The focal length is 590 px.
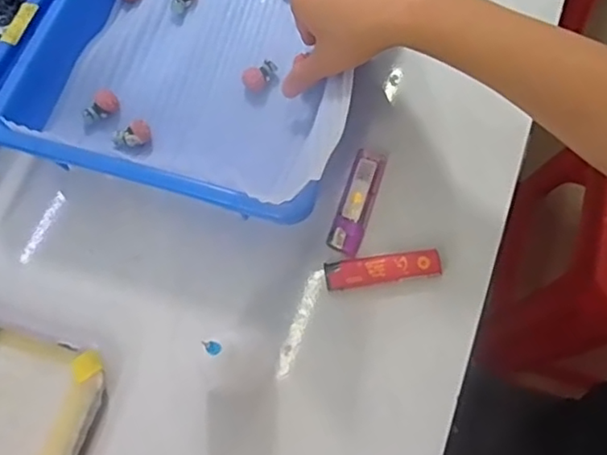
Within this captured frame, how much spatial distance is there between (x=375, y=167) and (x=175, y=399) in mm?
206

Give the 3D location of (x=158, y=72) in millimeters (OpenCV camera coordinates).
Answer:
(-123, -132, 480)

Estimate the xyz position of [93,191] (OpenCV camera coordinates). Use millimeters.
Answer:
(-166, -31, 463)

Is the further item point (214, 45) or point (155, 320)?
point (214, 45)

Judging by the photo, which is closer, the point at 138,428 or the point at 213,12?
the point at 138,428

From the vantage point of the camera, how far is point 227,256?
43.9cm

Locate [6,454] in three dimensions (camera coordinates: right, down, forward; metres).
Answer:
(-0.187, 0.137, 0.397)

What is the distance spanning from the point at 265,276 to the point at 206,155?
0.336 ft

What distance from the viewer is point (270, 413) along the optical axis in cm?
40.1

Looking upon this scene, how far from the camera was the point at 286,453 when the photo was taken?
1.297 feet

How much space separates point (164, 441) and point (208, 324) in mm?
75

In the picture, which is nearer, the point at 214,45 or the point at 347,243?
the point at 347,243

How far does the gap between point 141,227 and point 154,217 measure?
0.040ft

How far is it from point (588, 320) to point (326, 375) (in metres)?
0.520

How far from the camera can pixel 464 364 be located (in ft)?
1.331

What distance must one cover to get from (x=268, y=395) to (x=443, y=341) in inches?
4.74

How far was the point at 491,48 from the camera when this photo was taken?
32.0 centimetres

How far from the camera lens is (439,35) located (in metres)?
0.328

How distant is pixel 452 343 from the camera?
0.411m

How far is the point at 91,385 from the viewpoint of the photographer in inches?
15.80

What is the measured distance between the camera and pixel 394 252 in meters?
0.422
